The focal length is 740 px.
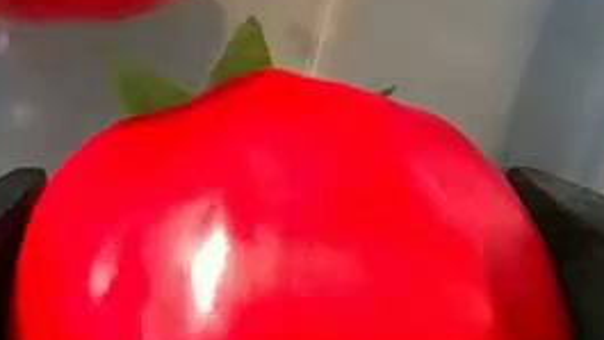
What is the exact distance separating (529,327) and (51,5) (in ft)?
0.224

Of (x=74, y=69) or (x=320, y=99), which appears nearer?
(x=320, y=99)

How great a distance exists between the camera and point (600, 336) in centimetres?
9.1

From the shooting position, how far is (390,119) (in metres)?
0.087

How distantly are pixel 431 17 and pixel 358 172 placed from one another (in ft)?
0.332

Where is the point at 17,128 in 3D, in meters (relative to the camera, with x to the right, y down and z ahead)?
(-0.056, -0.008, 0.142)

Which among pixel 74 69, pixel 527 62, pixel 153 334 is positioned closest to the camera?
pixel 153 334

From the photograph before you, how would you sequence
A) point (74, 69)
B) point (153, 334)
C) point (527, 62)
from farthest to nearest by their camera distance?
point (527, 62) → point (74, 69) → point (153, 334)

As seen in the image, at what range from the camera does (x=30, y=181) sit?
98 millimetres

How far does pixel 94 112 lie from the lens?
0.480 ft

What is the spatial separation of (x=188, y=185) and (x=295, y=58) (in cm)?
8.9

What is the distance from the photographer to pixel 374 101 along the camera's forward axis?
9.0cm

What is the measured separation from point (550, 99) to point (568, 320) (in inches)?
4.37

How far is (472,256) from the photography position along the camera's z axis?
8.0 cm

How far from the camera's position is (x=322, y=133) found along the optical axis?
8.2 cm

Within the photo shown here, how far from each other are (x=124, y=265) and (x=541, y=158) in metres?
0.150

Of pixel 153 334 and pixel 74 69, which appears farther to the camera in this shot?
pixel 74 69

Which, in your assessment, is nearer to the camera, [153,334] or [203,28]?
[153,334]

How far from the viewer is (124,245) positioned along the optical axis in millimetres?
77

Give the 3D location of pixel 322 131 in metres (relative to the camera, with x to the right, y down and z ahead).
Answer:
(0.002, -0.004, 0.082)

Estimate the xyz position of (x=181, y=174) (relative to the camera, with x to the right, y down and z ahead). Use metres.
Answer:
(-0.013, 0.000, 0.079)

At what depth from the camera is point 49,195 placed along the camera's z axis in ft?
0.283
